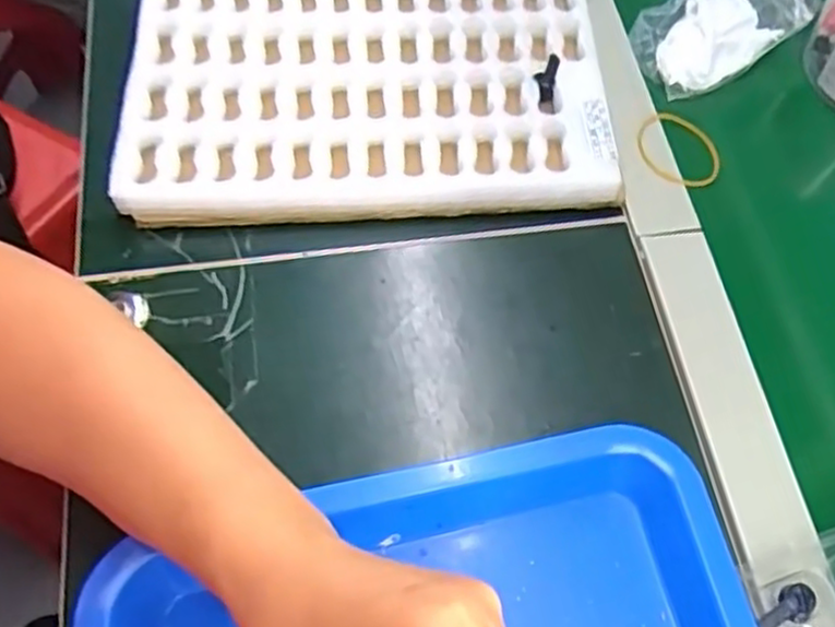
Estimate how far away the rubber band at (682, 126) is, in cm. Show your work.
Edges: (637, 150), (718, 150)
Physical span ≈ 5.1 cm
Apparent span = 718 - 637 = 81 px
Focal length ≈ 770 px
Distance = focal length * physical span / apparent span = 770 * 5.1 / 81 = 48.5 cm
